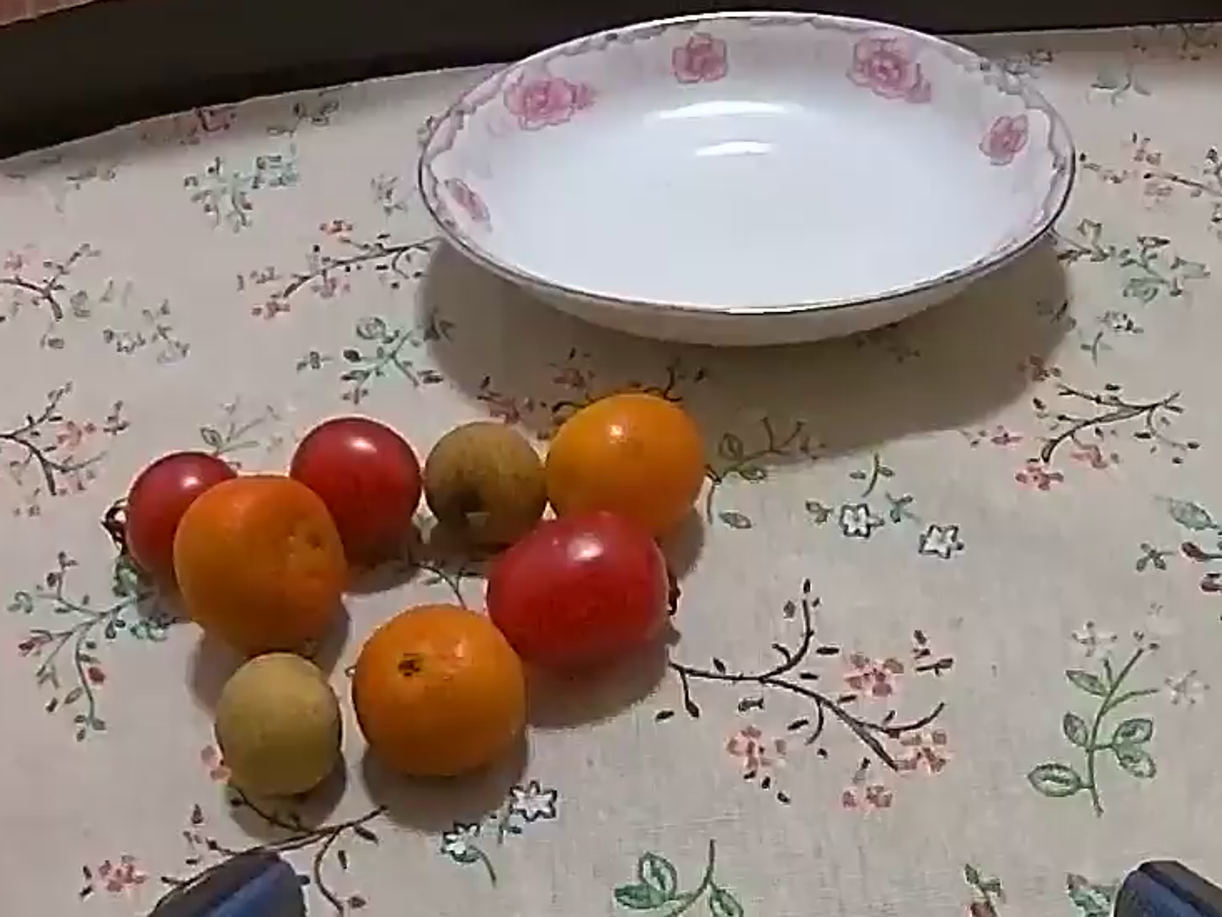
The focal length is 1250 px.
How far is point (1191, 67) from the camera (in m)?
0.43
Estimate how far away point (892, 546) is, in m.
0.27
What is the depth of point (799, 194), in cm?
36.3
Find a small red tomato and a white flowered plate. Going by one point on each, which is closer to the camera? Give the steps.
Small red tomato: pixel (580, 592), depth: about 23.5 cm
White flowered plate: pixel (747, 172), depth: about 37.3 cm
Comparison: 23.5 < 37.3
Answer: small red tomato
